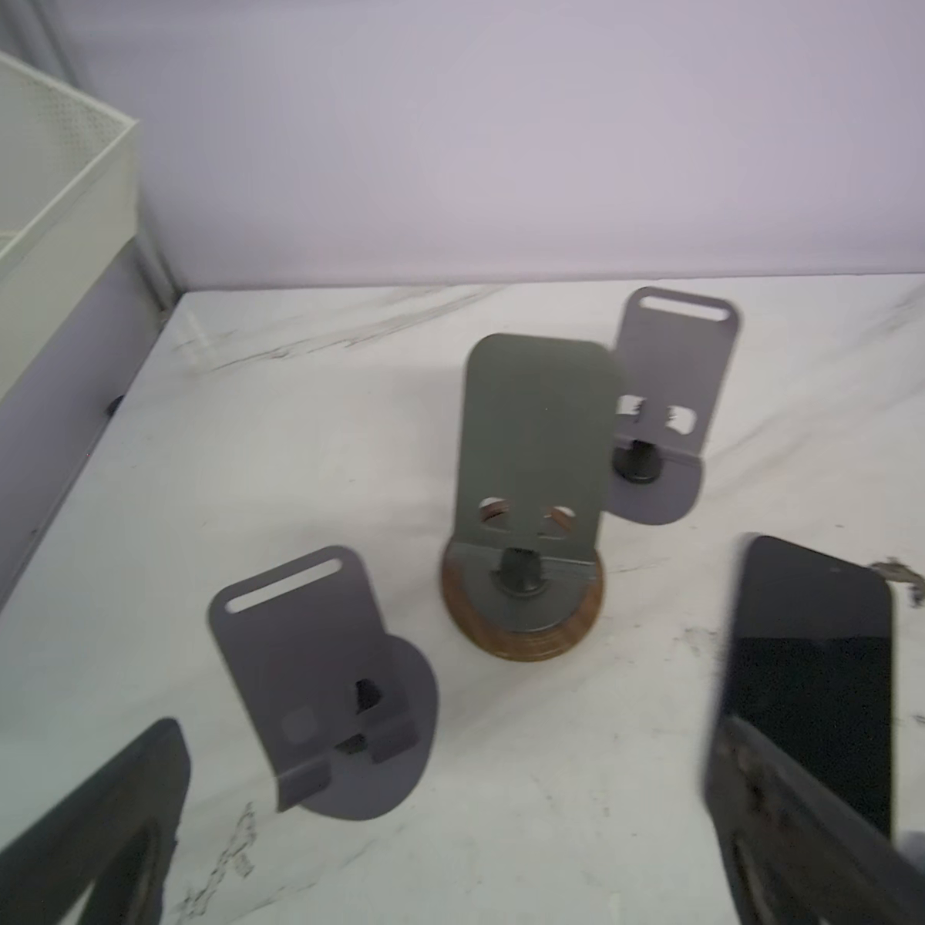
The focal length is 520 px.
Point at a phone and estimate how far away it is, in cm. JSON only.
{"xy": [808, 682], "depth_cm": 25.8}
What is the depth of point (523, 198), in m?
0.459
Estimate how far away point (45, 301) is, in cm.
23.0
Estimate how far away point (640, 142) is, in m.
0.421
